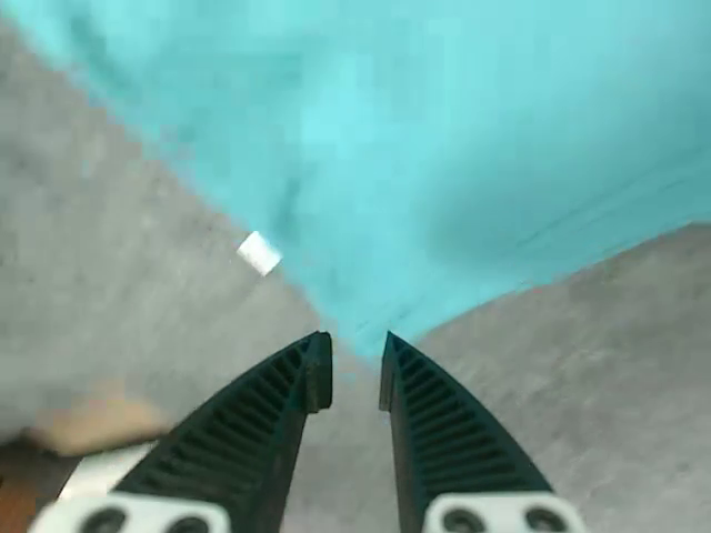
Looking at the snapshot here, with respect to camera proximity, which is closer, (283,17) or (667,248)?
(283,17)

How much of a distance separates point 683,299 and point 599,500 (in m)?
0.118

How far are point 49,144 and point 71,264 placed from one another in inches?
1.90

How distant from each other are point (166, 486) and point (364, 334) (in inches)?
5.05

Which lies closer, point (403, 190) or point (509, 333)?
point (403, 190)

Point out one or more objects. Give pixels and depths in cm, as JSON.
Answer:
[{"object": "small tag", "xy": [259, 254], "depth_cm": 18.8}]

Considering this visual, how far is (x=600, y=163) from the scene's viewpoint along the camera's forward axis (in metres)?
0.161

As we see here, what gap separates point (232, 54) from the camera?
0.153 meters

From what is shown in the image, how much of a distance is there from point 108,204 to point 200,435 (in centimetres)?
12.4

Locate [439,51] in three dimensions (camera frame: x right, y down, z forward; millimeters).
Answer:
(21, -63, 147)

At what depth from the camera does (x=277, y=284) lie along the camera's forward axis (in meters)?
0.195

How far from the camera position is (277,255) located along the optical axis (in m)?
0.188

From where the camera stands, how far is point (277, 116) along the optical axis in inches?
6.34

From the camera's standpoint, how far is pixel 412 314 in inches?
7.75

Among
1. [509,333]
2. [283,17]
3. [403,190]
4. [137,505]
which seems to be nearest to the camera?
[137,505]

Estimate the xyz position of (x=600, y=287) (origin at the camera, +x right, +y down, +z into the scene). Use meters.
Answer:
(0.086, 0.007, 0.185)

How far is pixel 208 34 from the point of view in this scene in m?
0.150

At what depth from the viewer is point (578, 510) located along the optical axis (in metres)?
0.248
